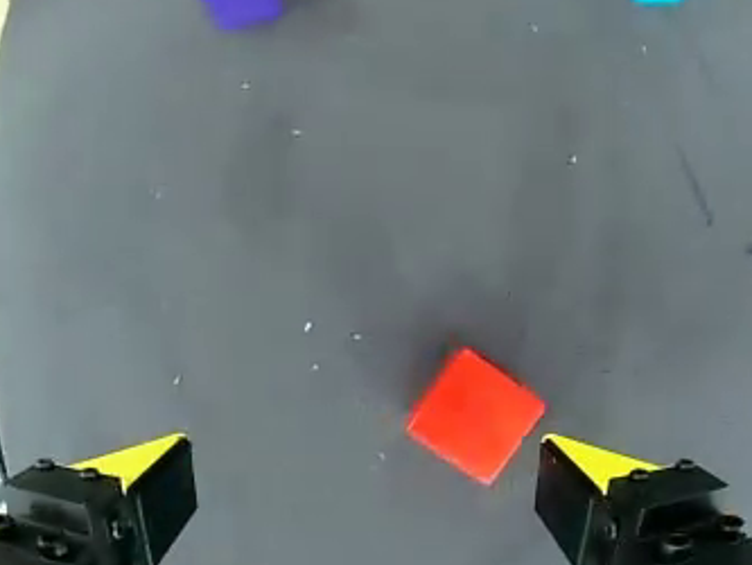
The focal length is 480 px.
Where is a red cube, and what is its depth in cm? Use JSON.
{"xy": [475, 414], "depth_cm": 13.1}
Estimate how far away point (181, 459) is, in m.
0.097
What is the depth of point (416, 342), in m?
0.166
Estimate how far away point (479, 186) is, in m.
0.174
